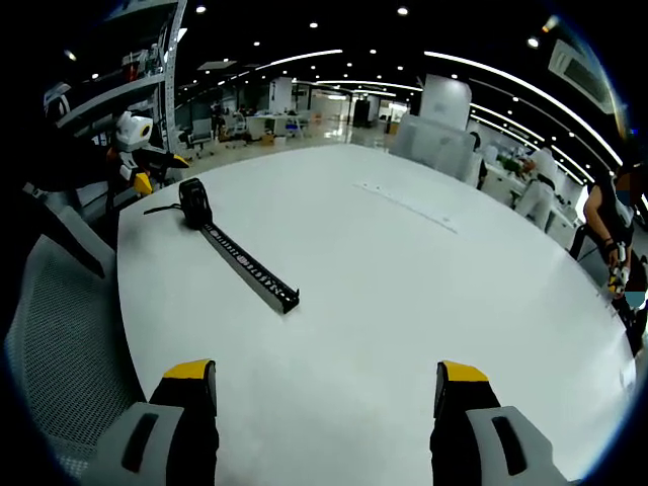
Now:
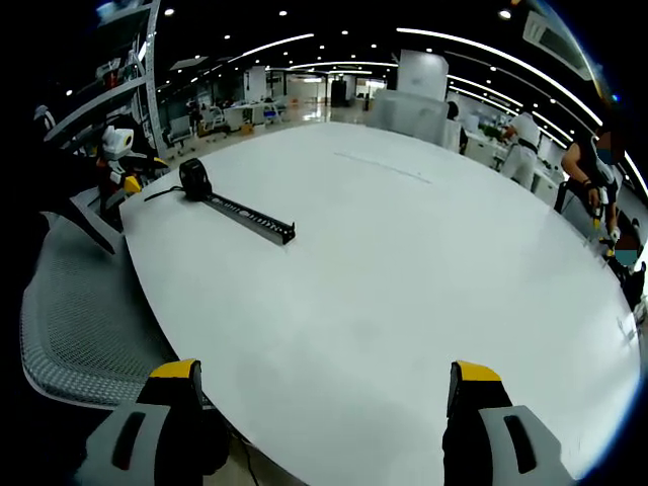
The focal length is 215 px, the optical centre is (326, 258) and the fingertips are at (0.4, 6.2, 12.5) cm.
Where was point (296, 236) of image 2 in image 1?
[299, 303]
